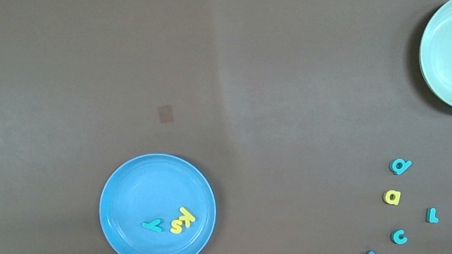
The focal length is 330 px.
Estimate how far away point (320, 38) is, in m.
0.559
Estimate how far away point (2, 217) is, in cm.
58.4
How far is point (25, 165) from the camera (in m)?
0.578
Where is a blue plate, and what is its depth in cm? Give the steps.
Location: (143, 198)
Edges: (100, 211), (215, 211)
Size in the image = 215 - 100 = 115 px
Physical size ≈ 19.6 cm
Depth = focal length × physical size / size in the image = 330 × 19.6 / 115 = 56.2 cm
